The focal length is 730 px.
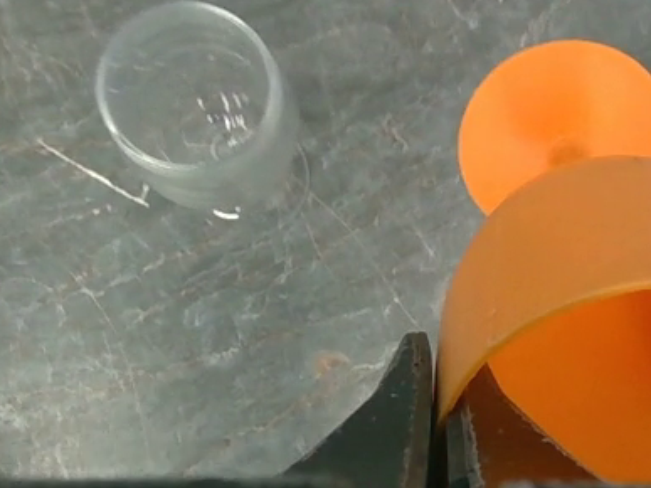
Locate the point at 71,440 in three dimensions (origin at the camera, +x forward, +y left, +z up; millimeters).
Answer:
(421, 136, -107)

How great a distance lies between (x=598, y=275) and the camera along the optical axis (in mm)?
96

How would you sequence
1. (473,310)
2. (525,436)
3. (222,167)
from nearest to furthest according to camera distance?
(525,436) → (473,310) → (222,167)

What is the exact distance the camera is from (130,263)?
0.429 m

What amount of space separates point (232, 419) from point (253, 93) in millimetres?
223

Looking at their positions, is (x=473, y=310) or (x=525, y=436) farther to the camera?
(x=473, y=310)

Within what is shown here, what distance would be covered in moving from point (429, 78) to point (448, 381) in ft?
1.162

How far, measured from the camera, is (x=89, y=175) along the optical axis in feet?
1.422

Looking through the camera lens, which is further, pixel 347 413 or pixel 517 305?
pixel 347 413

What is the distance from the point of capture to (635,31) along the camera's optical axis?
1.439ft

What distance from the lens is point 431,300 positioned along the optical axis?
0.425m

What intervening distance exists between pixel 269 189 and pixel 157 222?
65mm

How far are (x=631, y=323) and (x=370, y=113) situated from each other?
295 millimetres

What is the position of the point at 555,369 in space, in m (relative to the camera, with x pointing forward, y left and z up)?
(0.152, -0.050, -0.027)

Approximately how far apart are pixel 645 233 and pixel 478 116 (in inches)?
5.84

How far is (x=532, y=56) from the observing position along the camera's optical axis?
0.235m

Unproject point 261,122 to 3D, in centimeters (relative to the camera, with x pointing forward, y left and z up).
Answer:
(25.6, 2.0, 4.1)

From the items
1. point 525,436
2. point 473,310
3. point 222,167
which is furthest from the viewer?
point 222,167

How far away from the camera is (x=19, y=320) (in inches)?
16.82

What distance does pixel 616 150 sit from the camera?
232 millimetres

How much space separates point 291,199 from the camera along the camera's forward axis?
1.414 feet

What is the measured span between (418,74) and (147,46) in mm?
214

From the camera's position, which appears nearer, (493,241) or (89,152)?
(493,241)
